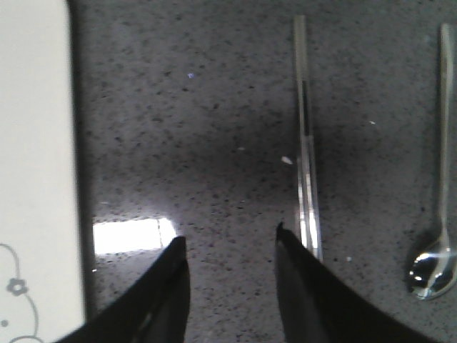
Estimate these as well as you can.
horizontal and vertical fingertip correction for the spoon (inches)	right: 5, down: 3
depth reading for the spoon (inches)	9
